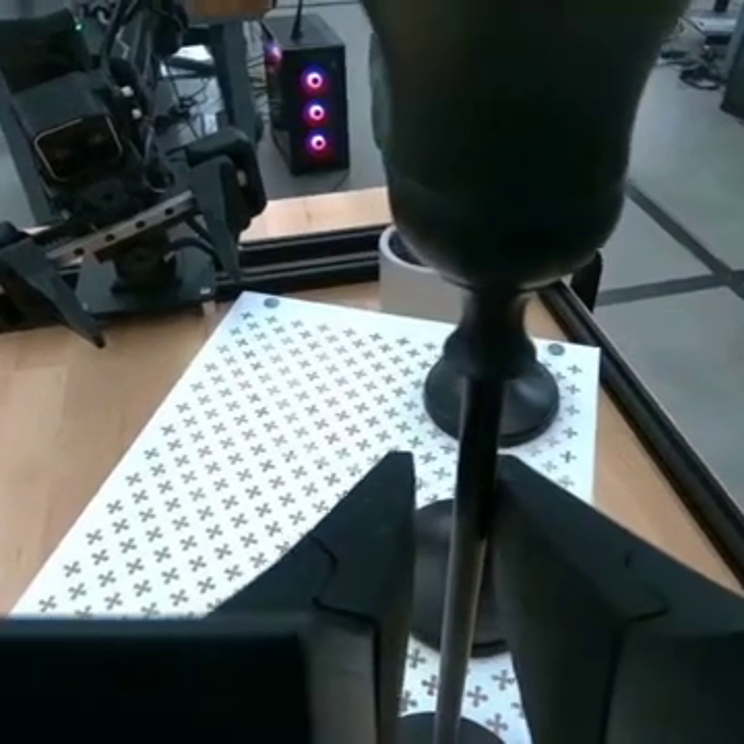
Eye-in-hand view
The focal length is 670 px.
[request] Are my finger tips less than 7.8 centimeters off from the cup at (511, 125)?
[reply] Yes
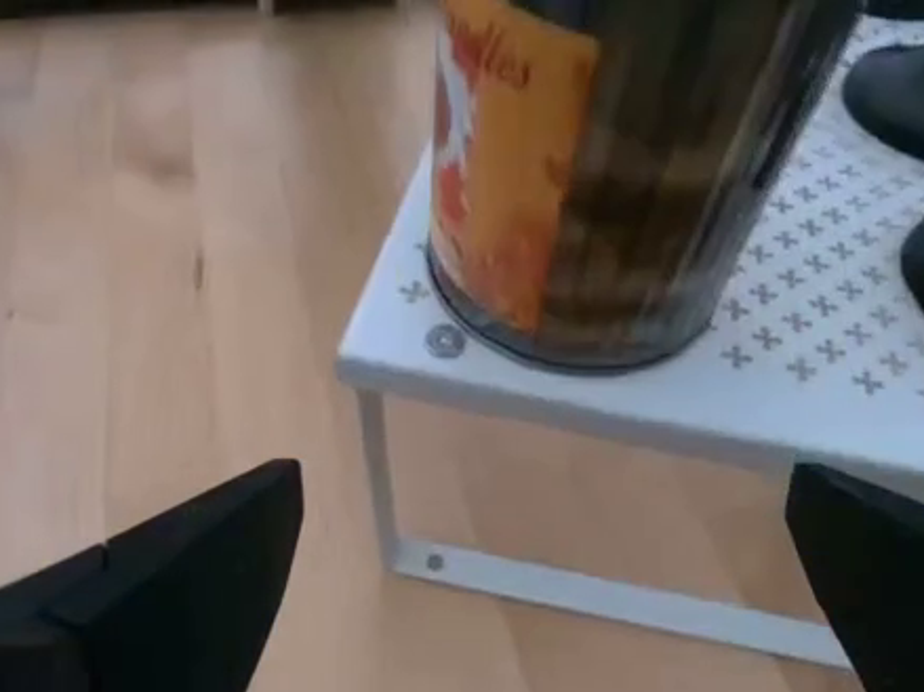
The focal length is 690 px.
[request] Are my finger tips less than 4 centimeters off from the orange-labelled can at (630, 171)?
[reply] No
